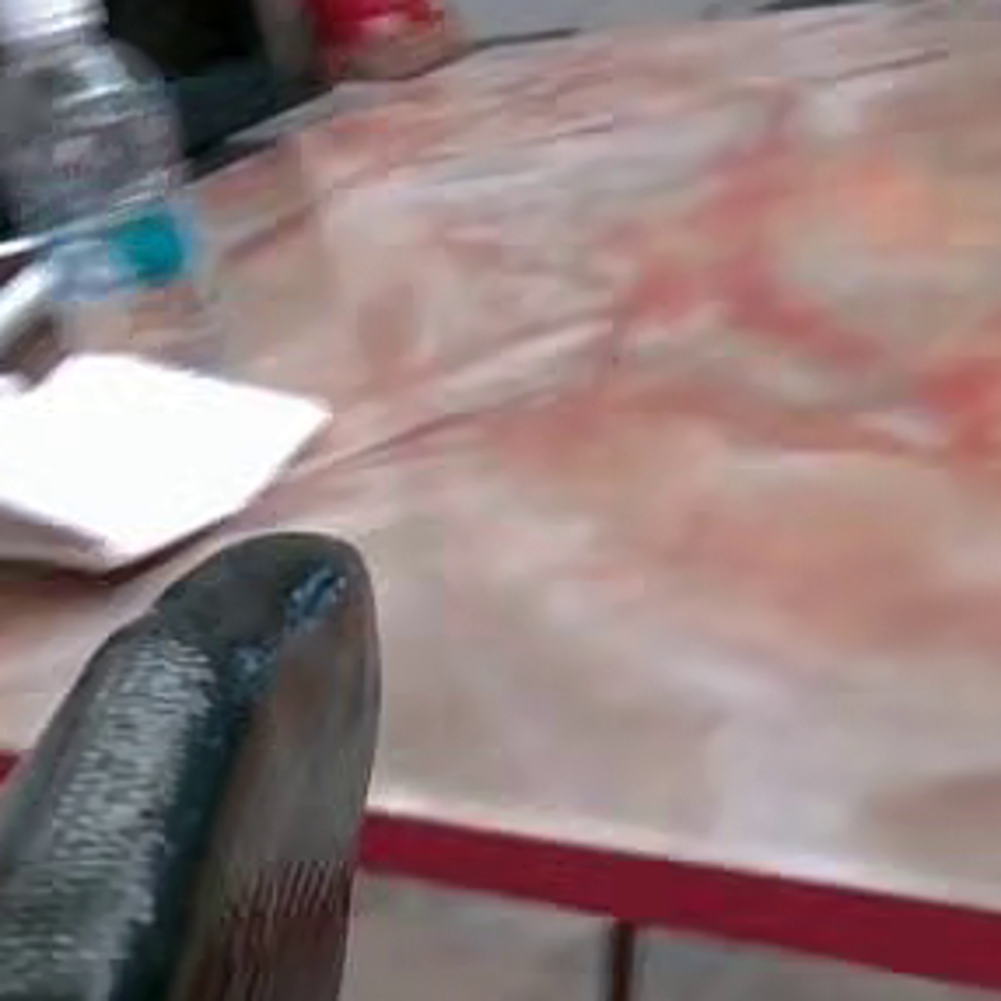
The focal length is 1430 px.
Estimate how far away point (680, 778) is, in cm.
26.6
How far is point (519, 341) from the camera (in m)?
0.488
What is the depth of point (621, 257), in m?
0.552
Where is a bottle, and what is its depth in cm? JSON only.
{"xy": [78, 117], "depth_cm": 44.2}
